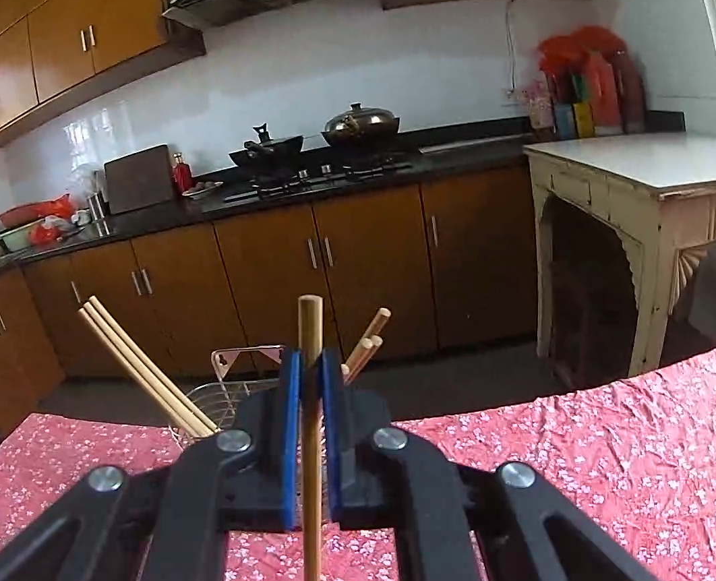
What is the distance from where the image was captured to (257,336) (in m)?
1.601

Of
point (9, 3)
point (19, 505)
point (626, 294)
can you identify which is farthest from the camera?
point (9, 3)

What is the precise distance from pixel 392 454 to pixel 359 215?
1.343m

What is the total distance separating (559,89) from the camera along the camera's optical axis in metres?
1.551

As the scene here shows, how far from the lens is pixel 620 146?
0.978 metres

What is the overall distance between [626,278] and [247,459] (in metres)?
1.205

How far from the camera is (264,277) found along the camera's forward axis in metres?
1.494

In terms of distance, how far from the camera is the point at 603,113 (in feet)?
4.509

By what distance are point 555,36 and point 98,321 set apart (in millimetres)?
2128

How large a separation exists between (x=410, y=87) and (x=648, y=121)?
1115 mm

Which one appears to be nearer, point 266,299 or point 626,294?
point 626,294

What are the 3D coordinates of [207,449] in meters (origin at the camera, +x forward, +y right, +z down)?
(0.075, -0.029, 0.032)

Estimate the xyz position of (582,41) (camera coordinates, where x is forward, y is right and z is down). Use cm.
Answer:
(141.2, 105.2, -107.2)

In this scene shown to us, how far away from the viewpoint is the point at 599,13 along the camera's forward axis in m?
1.463

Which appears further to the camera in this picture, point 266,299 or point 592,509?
point 266,299

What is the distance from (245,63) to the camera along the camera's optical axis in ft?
5.510

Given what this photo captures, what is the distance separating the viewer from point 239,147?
183.7cm

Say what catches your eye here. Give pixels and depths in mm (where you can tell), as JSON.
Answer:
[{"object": "red floral tablecloth", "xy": [614, 493], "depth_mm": 306}, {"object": "wire basket", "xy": [220, 400]}]
